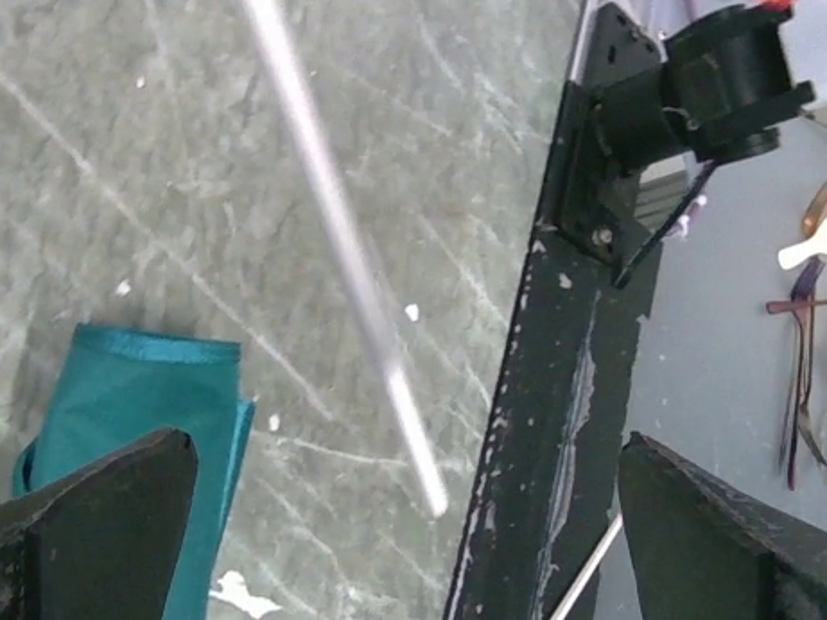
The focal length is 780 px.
Question: distance from fingertips to the cloth @ [142, 384]?
1: 13.2 centimetres
2: 41.7 centimetres
3: 19.4 centimetres
4: 28.4 centimetres
Answer: 3: 19.4 centimetres

Question: Give the distance from the end effector fingertips to the white stick @ [601, 547].
1: 186.0 centimetres
2: 85.7 centimetres
3: 18.2 centimetres
4: 39.5 centimetres
Answer: 4: 39.5 centimetres

